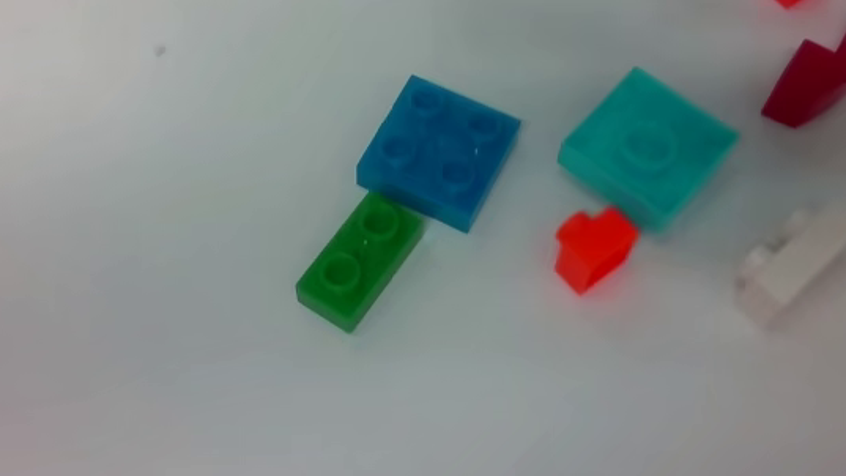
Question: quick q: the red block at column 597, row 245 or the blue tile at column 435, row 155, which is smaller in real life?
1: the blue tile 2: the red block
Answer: 2: the red block

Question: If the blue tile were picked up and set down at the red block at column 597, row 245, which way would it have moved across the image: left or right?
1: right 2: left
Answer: 1: right

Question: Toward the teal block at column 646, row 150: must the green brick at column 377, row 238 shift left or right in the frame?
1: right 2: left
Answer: 1: right

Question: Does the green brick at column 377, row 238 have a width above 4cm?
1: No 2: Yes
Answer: 1: No

